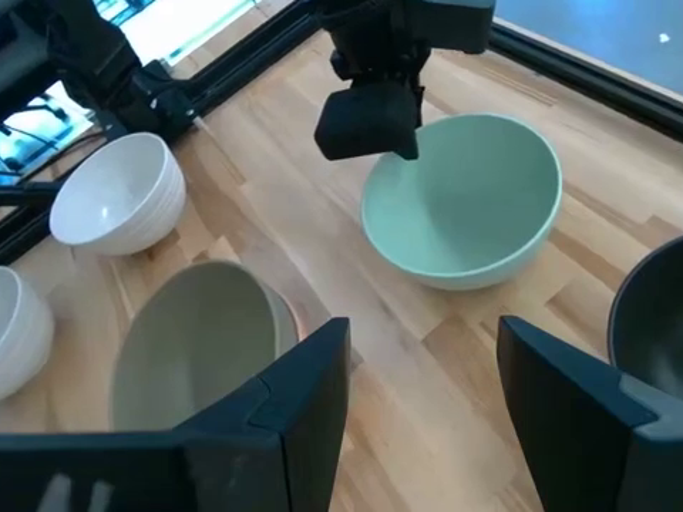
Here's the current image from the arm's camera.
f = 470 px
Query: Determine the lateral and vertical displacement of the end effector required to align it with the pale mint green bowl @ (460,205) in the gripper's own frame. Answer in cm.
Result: 5.6 cm to the right, then 4.7 cm down.
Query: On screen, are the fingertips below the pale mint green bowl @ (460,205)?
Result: Yes.
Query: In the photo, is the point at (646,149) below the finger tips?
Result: No.
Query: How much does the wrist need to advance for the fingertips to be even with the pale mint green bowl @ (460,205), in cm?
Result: About 31.1 cm.
